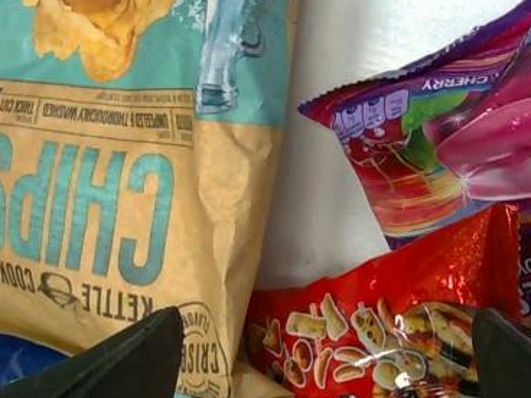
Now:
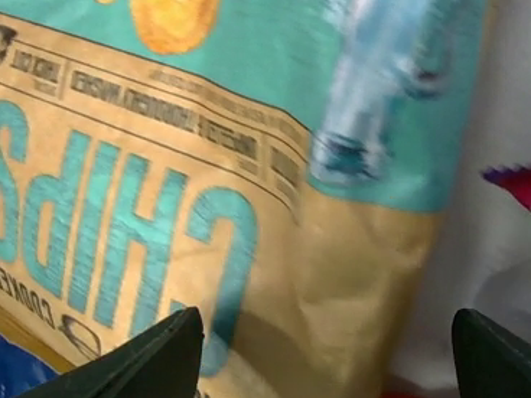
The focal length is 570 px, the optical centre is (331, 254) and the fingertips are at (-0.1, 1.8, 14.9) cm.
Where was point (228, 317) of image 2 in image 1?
[160, 239]
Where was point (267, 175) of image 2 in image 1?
[175, 134]
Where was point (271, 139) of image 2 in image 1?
[175, 109]
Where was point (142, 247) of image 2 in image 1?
[98, 206]
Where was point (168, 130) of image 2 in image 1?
[111, 128]
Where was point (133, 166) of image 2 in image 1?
[89, 155]
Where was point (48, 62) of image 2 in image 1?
[25, 102]
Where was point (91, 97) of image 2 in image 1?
[57, 118]
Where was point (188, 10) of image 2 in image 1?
[118, 52]
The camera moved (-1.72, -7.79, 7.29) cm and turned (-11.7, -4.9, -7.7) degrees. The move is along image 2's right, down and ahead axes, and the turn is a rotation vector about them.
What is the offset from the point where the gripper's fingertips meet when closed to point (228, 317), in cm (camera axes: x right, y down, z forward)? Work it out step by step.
In image 1: (160, 239)
Lens distortion: small
Without the rotation = (160, 239) rotated by (11.7, 4.9, 7.7) degrees = (219, 102)
Disparity in y = 102 - 317 = -215 px
Pixels from centre = 102 - 254 = -152 px
Depth = (focal length * move down - pixels from centre * move ahead) / disparity = (570 * (-7.79) - (-152) * 7.29) / (-215) = (-4440.3 - (-1108.08)) / (-215) = -3332.22 / (-215) = 15.5 cm
Right of the camera = (x - centre x) * depth / focal length = (228 - 331) * 15.5 / 570 = -2.8 cm
Down from the camera = (y - centre y) * depth / focal length = (317 - 254) * 15.5 / 570 = 1.7 cm
Offset = (right, down, depth) - fingertips = (-2.8, 1.7, 15.5) - (-0.1, 1.8, 14.9) = (-2.7, -0.1, 0.6) cm
Between the fingers? maybe
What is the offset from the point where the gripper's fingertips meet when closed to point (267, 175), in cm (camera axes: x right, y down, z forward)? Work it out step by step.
In image 1: (175, 134)
Lens distortion: small
Without the rotation = (175, 134) rotated by (11.7, 4.9, 7.7) degrees = (244, -9)
Disparity in y = -9 - 175 = -184 px
Pixels from centre = -9 - 254 = -263 px
Depth = (focal length * move down - pixels from centre * move ahead) / disparity = (570 * (-7.79) - (-263) * 7.29) / (-184) = (-4440.3 - (-1917.27)) / (-184) = -2523.03 / (-184) = 13.7 cm
Right of the camera = (x - centre x) * depth / focal length = (267 - 331) * 13.7 / 570 = -1.5 cm
Down from the camera = (y - centre y) * depth / focal length = (175 - 254) * 13.7 / 570 = -1.9 cm
Offset = (right, down, depth) - fingertips = (-1.5, -1.9, 13.7) - (-0.1, 1.8, 14.9) = (-1.4, -3.7, -1.2) cm
Between the fingers? no
